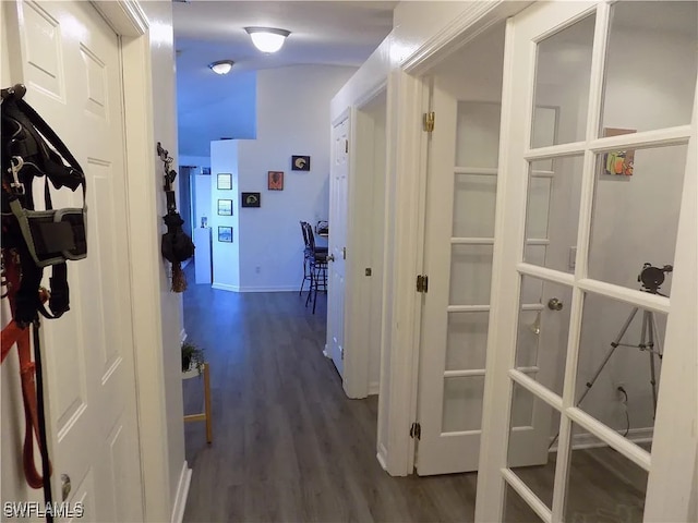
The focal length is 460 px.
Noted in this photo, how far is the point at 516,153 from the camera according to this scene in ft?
4.63

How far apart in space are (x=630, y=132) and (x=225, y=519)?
2.20m

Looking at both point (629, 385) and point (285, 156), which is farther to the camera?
point (285, 156)

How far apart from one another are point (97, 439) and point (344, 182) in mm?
2662

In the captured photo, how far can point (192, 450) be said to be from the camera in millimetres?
2652

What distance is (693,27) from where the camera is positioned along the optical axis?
919 mm

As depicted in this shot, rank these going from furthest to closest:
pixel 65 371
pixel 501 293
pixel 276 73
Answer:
pixel 276 73
pixel 501 293
pixel 65 371

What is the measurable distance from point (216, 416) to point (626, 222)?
2743 millimetres

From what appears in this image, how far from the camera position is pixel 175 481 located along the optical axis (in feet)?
6.61

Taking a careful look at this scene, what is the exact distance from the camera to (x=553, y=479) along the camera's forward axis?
1.29 meters

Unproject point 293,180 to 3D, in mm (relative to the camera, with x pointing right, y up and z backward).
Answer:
(-828, 1221, -6891)

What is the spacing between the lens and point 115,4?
4.04 ft

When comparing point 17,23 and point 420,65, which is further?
point 420,65

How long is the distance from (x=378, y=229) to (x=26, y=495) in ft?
8.97

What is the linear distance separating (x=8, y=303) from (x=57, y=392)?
33cm

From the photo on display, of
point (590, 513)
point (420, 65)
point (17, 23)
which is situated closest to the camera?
point (17, 23)

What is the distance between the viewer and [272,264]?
7.05 metres

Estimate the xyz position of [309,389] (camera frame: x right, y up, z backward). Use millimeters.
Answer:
(-308, -992, -3549)

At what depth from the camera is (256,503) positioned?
7.34ft

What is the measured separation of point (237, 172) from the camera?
6.78 meters

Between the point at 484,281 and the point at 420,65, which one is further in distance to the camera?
the point at 484,281

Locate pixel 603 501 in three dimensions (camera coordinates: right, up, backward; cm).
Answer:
(63, -60, -114)

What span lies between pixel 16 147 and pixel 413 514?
2.20m
